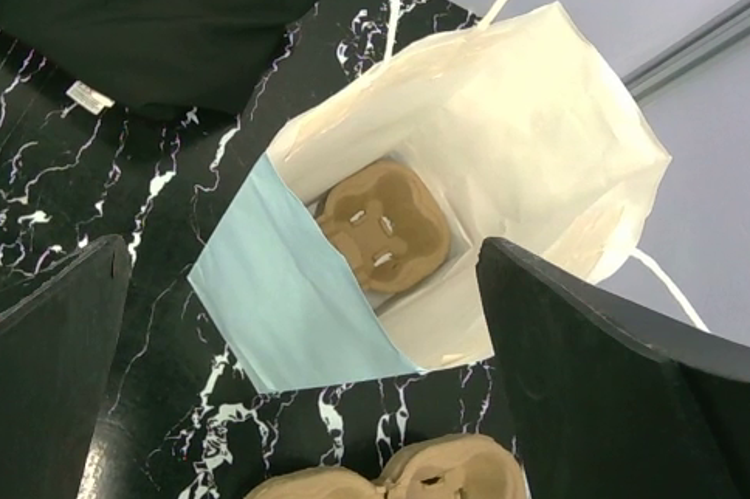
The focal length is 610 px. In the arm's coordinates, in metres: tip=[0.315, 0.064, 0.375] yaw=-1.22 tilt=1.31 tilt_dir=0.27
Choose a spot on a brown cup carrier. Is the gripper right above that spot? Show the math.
Brown cup carrier: at (454, 485)
Where the gripper would land: (171, 384)
Offset right in the picture ≈ 0.219 m
Offset up in the picture ≈ -0.074 m
Picture right, in the arm's axes = (cos(yaw), sin(yaw)) = (cos(-1.22), sin(-1.22)) = (0.344, -0.939)
Picture up, in the arm's axes = (-sin(yaw), cos(yaw)) = (0.939, 0.344)
Move = offset right × picture right + offset up × picture up = 0.219 × (0.344, -0.939) + (-0.074) × (0.939, 0.344) = (0.006, -0.231) m
Goal = tip + move = (0.315, 0.064) + (0.006, -0.231) = (0.321, -0.167) m
Length of the move = √(0.006² + (-0.231)²) = 0.231 m
Lined up (within 0.02 m)? 0.231 ≥ 0.02, so no
